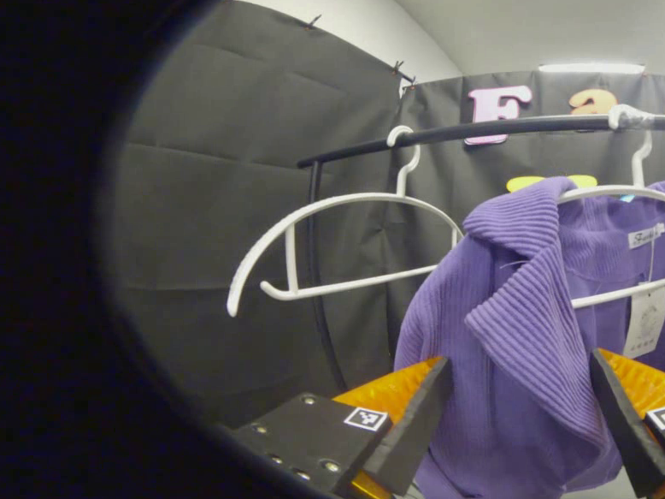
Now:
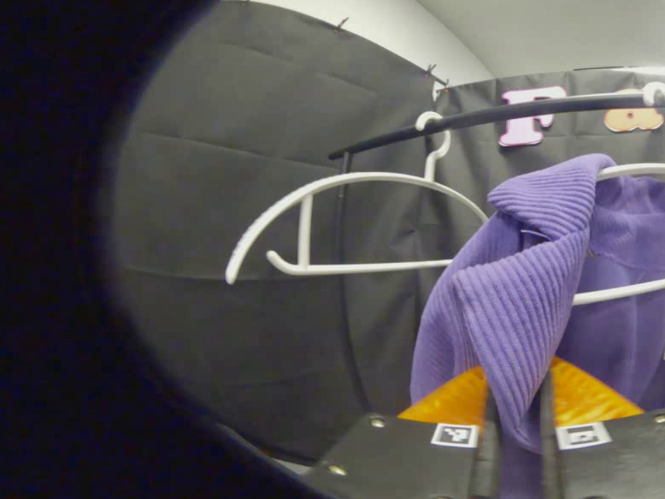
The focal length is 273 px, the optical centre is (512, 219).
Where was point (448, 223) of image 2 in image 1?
[414, 222]
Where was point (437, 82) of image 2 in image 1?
[403, 79]
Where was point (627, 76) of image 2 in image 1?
[593, 76]
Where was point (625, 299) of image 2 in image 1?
[586, 308]
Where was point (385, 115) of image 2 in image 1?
[352, 114]
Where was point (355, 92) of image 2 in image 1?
[323, 92]
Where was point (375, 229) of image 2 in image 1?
[344, 229]
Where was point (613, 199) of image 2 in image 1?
[574, 218]
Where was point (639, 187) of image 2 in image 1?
[598, 205]
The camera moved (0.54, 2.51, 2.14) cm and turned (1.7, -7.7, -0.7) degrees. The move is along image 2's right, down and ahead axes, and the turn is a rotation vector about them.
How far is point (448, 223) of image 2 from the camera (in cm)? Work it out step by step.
Match in image 1: (414, 222)
Lens distortion: small
With the camera's turn undone = (414, 222) rotated by (-1.7, 7.7, 0.7) degrees = (454, 229)
Disparity in x = 454 - 448 = 6 px, too small to triangulate
Depth ≈ 97.8 cm
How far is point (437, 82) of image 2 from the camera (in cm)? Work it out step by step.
Match in image 1: (403, 79)
Lens distortion: too large to triangulate
Depth ≈ 125.5 cm
